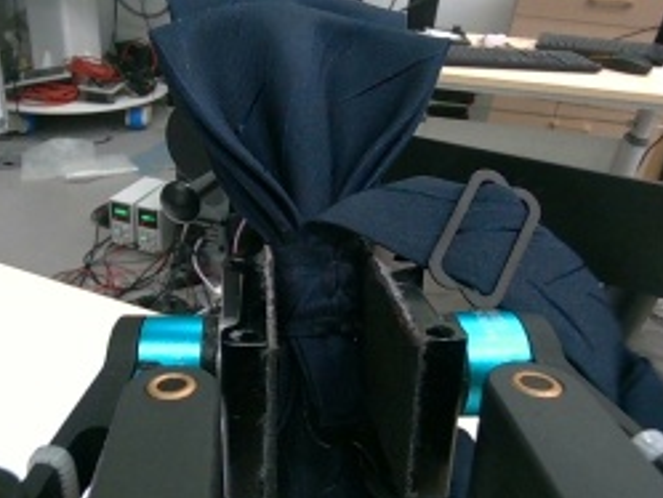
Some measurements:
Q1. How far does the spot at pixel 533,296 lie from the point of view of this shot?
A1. 0.100 m

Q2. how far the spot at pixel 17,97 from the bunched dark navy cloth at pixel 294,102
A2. 2.701 m

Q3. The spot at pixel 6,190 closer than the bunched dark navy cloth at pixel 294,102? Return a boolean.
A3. false

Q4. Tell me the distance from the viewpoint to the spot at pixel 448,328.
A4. 0.079 m

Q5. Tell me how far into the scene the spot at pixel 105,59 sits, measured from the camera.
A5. 2.647 m

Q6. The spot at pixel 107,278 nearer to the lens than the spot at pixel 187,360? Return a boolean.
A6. false

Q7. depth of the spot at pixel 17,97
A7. 2.357 m

